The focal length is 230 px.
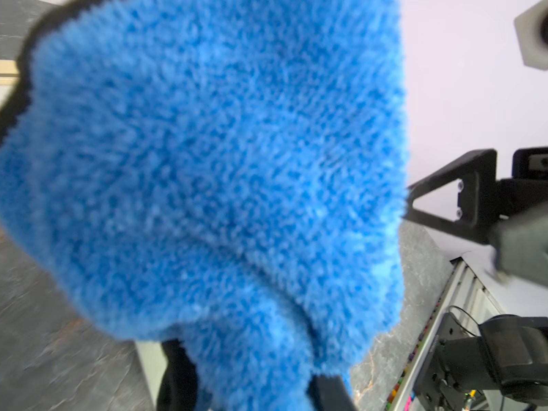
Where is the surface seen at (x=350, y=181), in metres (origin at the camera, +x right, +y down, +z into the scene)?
(0.016, -0.005, 0.048)

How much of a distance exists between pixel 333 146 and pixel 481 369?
1.387 ft

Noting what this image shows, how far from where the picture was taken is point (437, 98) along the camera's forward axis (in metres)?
0.496

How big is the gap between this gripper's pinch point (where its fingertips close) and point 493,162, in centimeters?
17.6

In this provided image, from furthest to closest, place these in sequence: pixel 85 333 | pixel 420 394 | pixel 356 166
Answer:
pixel 420 394 → pixel 85 333 → pixel 356 166

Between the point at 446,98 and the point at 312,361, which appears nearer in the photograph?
the point at 312,361

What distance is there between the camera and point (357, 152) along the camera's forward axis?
47 mm

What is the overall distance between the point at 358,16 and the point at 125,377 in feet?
0.877

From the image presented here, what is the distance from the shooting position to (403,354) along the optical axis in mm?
347

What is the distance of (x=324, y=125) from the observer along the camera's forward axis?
4.6 cm

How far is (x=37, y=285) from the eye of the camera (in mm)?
199

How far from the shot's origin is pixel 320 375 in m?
0.051

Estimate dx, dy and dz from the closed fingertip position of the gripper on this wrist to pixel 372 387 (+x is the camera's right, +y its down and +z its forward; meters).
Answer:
(0.126, 0.169, 0.201)

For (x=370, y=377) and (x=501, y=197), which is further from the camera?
(x=370, y=377)

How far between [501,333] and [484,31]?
1.571 feet

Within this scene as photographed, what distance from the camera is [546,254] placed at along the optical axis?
0.230 feet

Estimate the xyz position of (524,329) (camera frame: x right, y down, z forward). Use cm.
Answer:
(29.9, 13.9, 27.3)

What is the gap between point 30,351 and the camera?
0.178 m

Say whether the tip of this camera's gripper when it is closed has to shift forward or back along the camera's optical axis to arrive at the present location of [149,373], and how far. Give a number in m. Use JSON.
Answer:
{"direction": "forward", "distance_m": 0.105}

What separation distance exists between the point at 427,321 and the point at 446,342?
58 mm

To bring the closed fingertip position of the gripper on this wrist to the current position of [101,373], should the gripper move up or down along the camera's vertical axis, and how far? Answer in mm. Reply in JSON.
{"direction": "down", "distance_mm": 78}

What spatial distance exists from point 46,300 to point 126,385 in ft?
0.313

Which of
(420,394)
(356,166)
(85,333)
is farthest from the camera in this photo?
(420,394)

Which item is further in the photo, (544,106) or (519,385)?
(544,106)

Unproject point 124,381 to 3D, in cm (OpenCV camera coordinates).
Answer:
(-12.4, 13.7, 19.4)

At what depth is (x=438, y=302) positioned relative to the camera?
45.1 cm

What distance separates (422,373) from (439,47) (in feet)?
1.822
